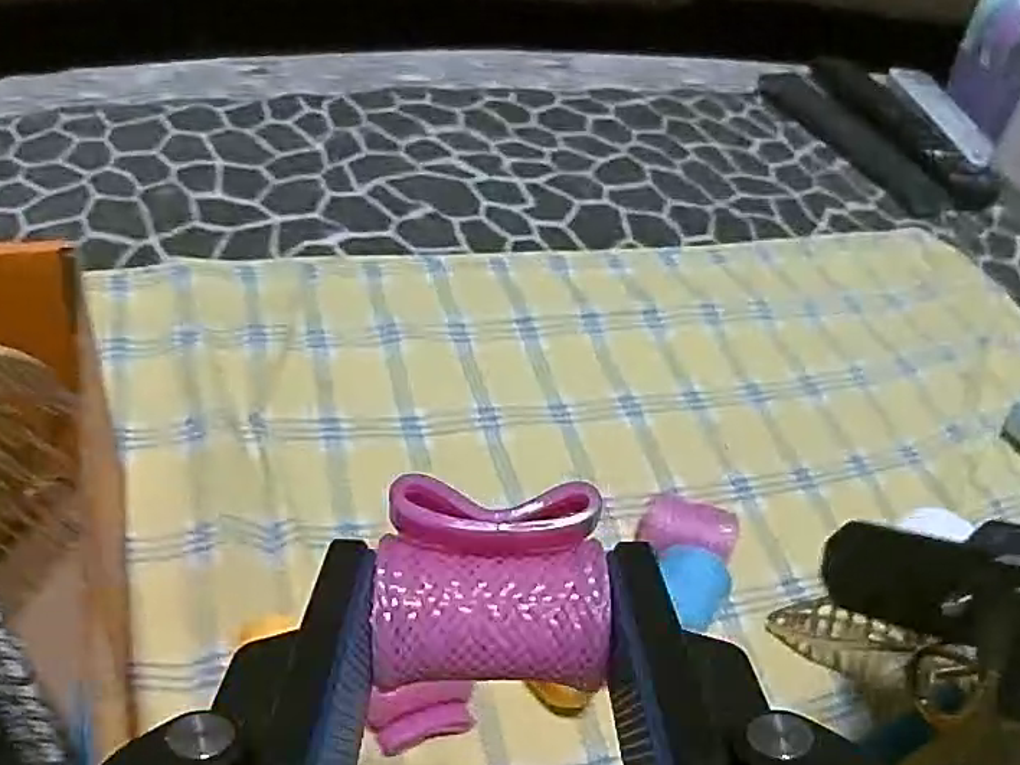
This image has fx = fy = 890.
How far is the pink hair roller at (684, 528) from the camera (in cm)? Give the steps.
Physical size ≈ 3.3 cm
Endpoints: (642, 515), (736, 545)
Size in pixels = √((736 - 642)² + (545 - 515)²) = 99 px
Distance = focal length × physical size / size in pixels = 890 × 3.3 / 99 = 29.7 cm
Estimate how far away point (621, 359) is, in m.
0.36
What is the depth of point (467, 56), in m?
0.56
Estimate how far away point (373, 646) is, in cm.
10.6
